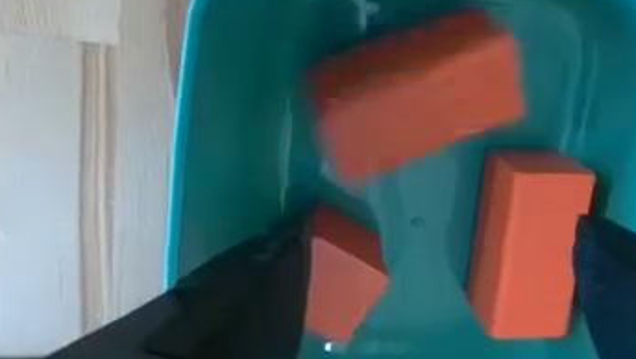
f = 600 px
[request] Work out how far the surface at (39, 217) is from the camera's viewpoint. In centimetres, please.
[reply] 22.1 cm.
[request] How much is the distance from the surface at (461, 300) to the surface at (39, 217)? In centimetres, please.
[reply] 15.6 cm.
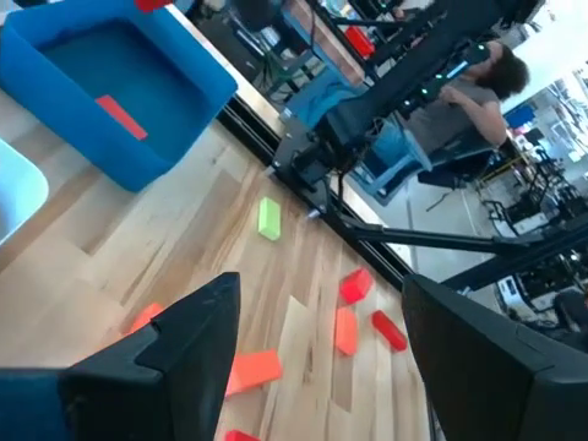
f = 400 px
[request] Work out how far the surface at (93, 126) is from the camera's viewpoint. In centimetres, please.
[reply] 36.9 cm.
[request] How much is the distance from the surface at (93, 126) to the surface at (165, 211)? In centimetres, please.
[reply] 11.5 cm.
